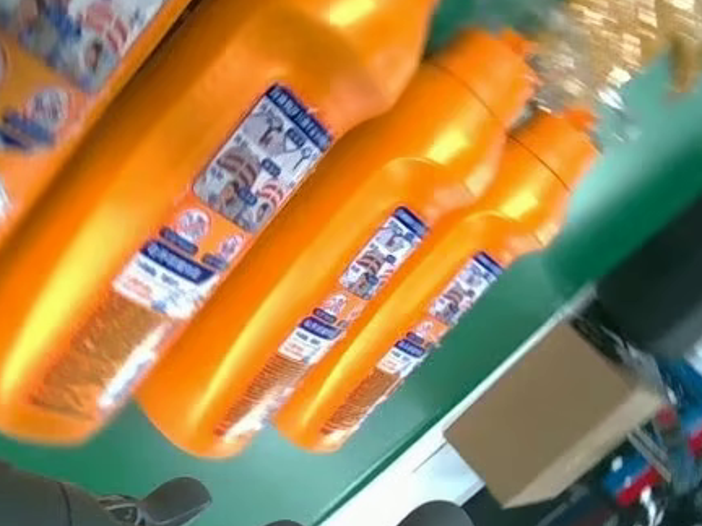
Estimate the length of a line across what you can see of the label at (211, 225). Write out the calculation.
Real size ≈ 10.5 cm
Endpoints: (146, 307), (306, 108)
Apparent size = √((306 - 146)² + (307 - 108)²) = 255 px
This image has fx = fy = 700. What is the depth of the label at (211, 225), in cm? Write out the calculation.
Depth = focal length · real size / apparent size = 700 · 10.5 / 255 = 28.8 cm
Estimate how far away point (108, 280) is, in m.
0.282
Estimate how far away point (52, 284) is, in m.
0.275
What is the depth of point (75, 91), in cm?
20.8
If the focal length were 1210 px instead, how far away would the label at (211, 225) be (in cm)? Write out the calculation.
Depth = focal length · real size / apparent size = 1210 · 10.5 / 255 = 49.8 cm
